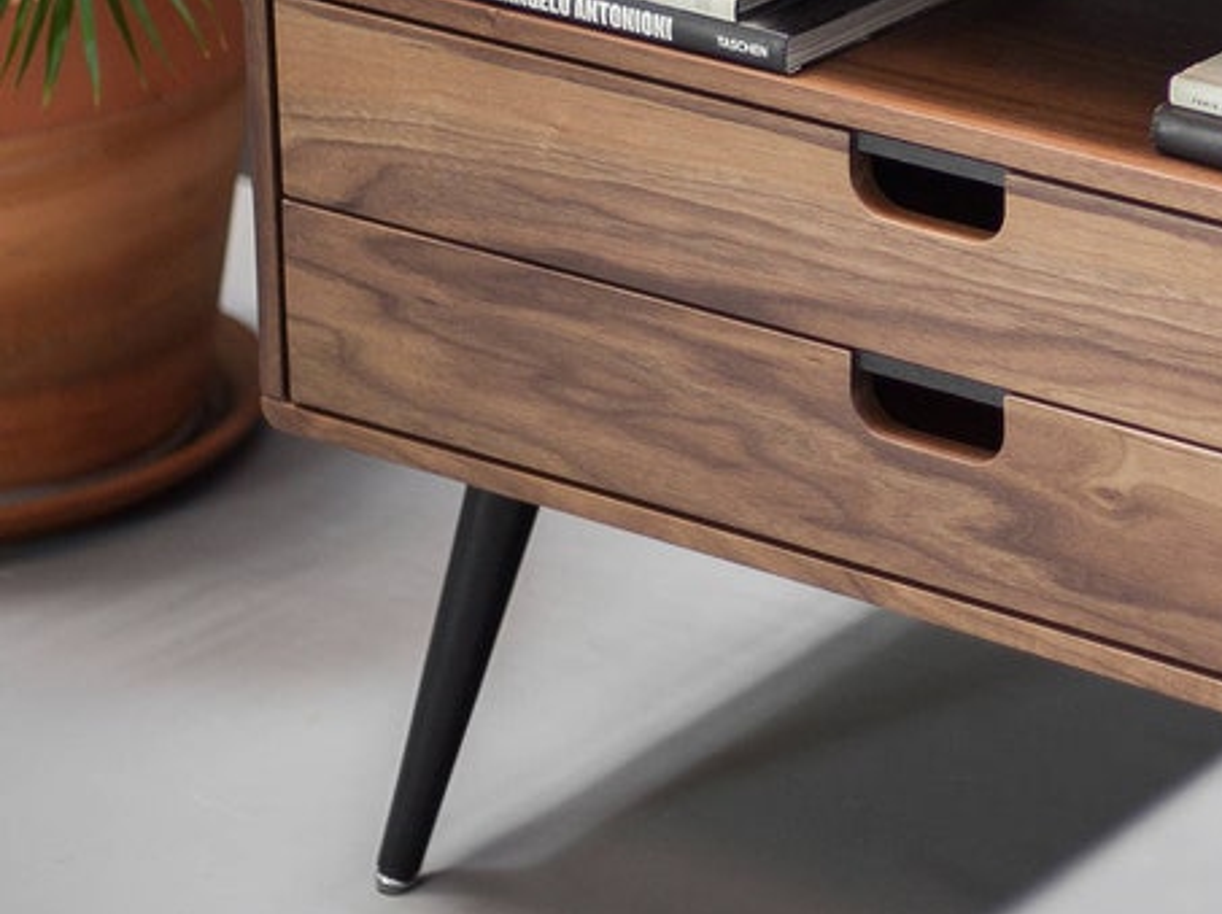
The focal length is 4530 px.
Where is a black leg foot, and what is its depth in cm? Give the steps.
Position in the image: (454, 672)
Opposite edges: (389, 888), (503, 500)
Size in the image = sqrt((503 - 389)**2 + (888 - 500)**2) = 404 px
Actual size ~ 24.1 cm
Depth = focal length * actual size / size in the image = 4530 * 24.1 / 404 = 270.2 cm
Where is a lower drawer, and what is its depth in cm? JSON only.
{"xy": [859, 454], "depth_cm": 235.9}
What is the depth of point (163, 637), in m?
3.00
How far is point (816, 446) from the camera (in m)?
2.37
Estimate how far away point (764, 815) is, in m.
2.82
